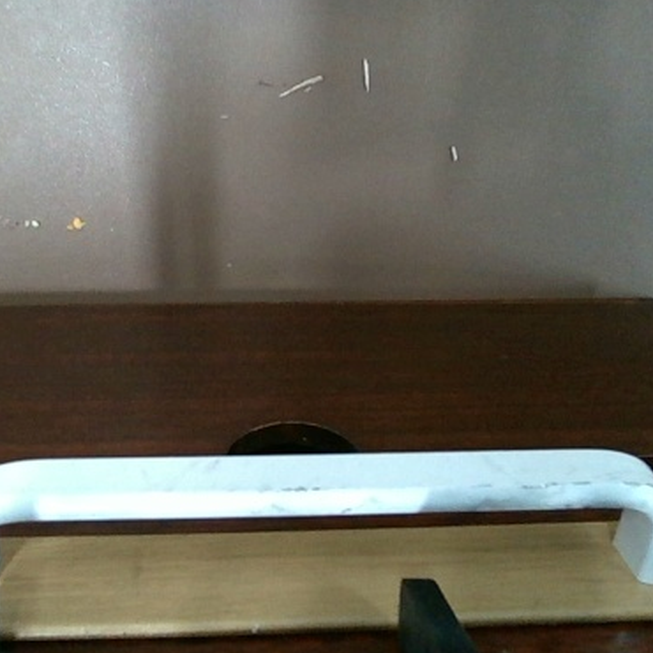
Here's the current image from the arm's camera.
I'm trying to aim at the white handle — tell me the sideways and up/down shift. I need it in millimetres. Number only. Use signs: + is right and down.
[59, -33]
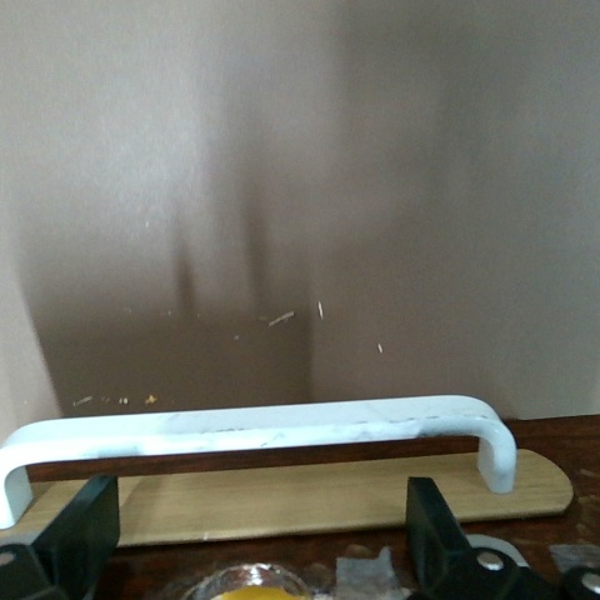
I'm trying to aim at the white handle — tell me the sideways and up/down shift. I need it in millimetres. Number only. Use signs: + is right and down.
[-35, -19]
